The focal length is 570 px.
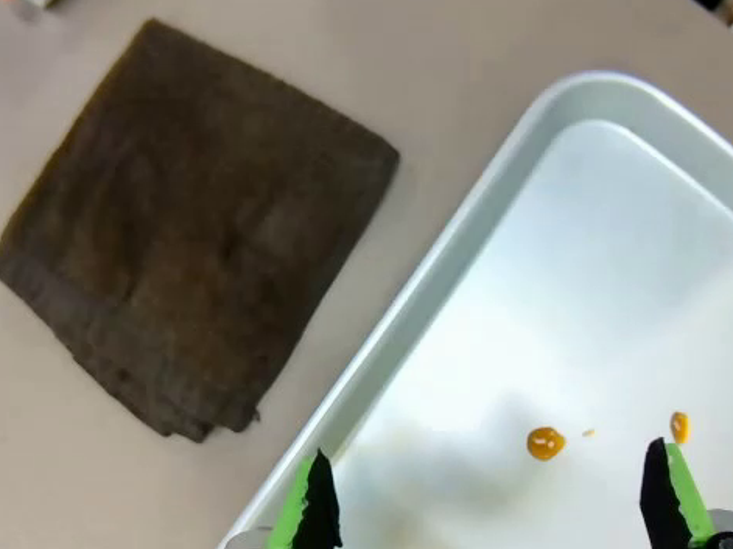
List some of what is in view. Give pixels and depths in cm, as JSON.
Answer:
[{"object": "brown cloth", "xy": [187, 226], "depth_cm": 25.3}, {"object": "metal tray", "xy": [631, 237], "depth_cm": 25.2}]

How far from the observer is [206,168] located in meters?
0.260

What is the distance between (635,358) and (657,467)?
0.142 meters

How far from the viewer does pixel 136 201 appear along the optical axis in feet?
0.844

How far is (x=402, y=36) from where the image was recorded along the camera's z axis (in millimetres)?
277

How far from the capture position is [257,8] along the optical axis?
0.933 ft

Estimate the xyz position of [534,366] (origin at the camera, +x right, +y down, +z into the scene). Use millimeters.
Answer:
(74, 40, 242)

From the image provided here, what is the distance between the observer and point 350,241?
0.834 ft

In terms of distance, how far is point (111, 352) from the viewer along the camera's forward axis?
0.786 feet

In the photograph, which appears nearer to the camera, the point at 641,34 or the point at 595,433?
the point at 595,433

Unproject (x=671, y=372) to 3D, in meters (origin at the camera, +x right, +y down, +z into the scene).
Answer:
(0.143, 0.045, 0.238)

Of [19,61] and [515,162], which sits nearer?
[515,162]

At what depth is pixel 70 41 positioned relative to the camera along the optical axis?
0.287m

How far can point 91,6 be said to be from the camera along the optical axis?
0.292m

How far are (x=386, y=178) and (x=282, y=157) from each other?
0.050 meters

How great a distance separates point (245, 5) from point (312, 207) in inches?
5.08

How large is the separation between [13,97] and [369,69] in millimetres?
211
